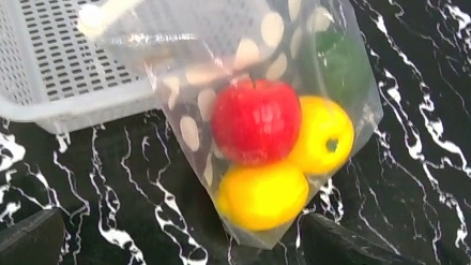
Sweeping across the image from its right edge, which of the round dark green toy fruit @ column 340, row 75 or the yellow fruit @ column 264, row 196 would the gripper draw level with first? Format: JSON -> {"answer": "the round dark green toy fruit"}
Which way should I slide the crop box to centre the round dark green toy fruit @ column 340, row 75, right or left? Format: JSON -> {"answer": "right"}
